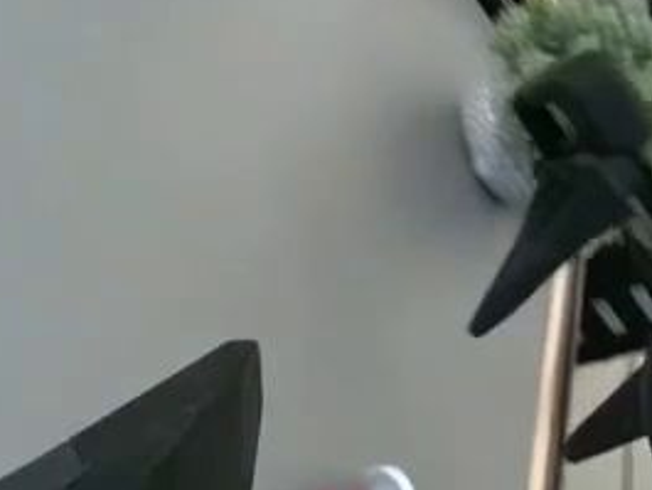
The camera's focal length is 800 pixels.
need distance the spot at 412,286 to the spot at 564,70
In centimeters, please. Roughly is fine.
around 16 centimeters
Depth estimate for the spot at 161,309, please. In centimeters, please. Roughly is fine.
around 29 centimeters
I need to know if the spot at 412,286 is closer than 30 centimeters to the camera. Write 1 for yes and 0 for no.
0
